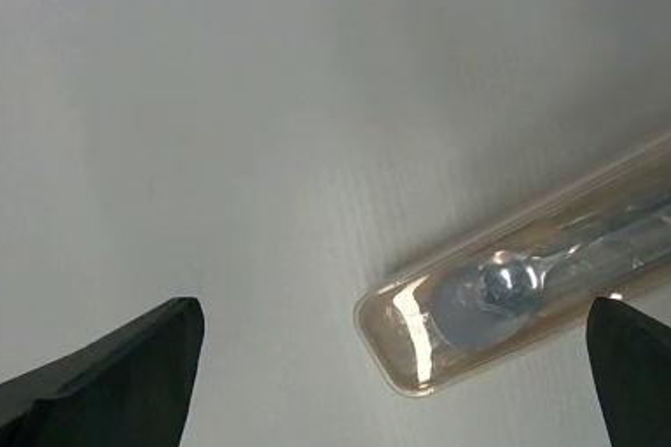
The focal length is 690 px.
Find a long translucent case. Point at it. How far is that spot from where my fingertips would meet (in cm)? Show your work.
Where the fingertips would meet: pixel (392, 313), depth ≈ 14.9 cm
Long translucent case: pixel (638, 226), depth ≈ 25.4 cm
Forward = object depth − fingertip depth = 25.4 − 14.9 = 10.5 cm
Right of the fingertips ≈ 9.1 cm
Down from the fingertips ≈ -1.9 cm
Straight-line distance = √(forward² + right² + down²) = √(10.5² + 9.1² + (-1.9)²) = 14.0 cm
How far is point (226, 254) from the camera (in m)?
0.325
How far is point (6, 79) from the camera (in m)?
0.341
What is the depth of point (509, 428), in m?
0.302
